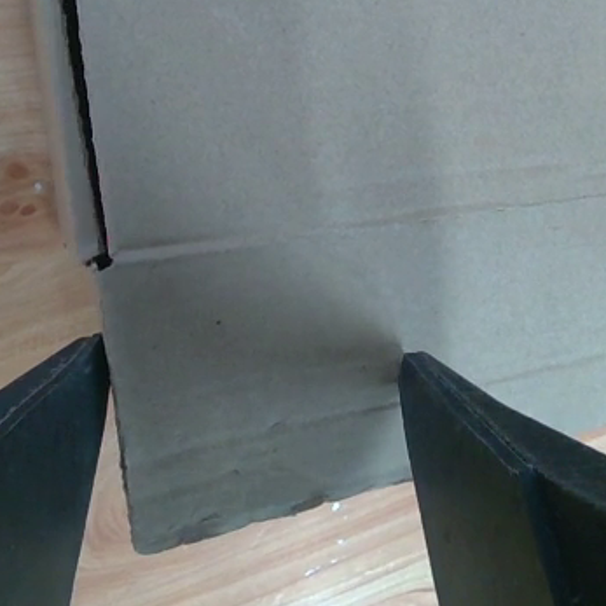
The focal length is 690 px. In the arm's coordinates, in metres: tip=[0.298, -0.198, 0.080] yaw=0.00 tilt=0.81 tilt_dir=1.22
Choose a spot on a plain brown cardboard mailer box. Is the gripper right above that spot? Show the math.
Plain brown cardboard mailer box: at (458, 102)
Where the gripper would land: (253, 354)
Offset right in the image: about 0.054 m
Offset up in the image: about 0.058 m
Image right, in the arm's axes = (cos(yaw), sin(yaw)) = (cos(0.00), sin(0.00)) = (1.000, 0.000)
Image up, in the arm's axes = (-sin(yaw), cos(yaw)) = (0.000, 1.000)
Move = offset right * image right + offset up * image up = 0.054 * (1.000, 0.000) + 0.058 * (0.000, 1.000) = (0.054, 0.058) m
Goal = tip + move = (0.298, -0.198) + (0.054, 0.058) = (0.352, -0.140) m
Length of the move = sqrt(0.054^2 + 0.058^2) = 0.079 m
Lined up (within 0.02 m)? 0.079 >= 0.02, so no
